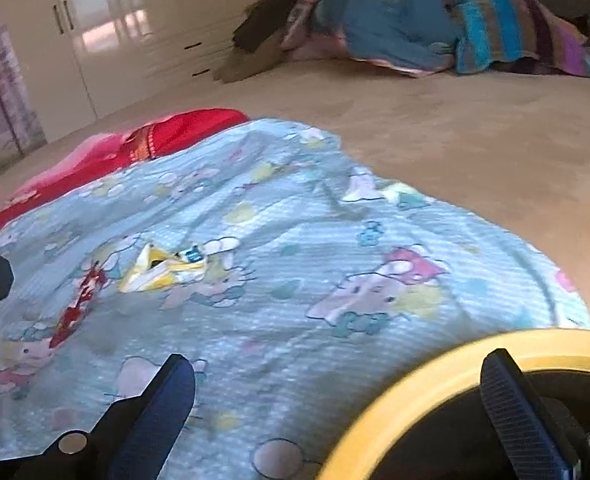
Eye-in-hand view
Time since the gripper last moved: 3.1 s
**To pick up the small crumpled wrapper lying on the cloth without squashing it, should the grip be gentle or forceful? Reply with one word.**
Gentle

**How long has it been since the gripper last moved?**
It has been 3.1 s since the gripper last moved.

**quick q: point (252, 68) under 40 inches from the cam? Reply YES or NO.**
NO

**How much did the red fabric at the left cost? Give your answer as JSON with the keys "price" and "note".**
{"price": null, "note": "The photo can't show what the red fabric cost."}

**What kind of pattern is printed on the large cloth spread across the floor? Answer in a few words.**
Pastel cartoon figures

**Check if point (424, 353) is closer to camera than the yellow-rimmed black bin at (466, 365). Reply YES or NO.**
NO

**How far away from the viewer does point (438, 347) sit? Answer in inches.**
~10 inches

